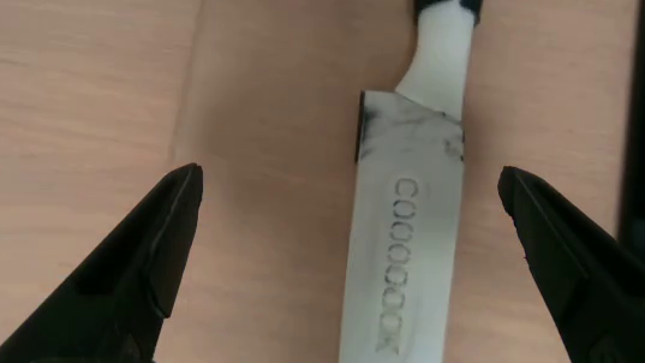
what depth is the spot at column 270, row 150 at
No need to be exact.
19 cm.
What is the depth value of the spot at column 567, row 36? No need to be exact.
20 cm.
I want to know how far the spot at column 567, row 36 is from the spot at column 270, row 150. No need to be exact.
16 cm.
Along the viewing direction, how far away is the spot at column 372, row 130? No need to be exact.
18 cm.
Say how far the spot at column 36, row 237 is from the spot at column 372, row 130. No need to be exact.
17 cm.
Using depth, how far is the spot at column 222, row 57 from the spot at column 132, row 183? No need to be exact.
8 cm.
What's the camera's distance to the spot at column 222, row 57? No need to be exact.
20 cm.
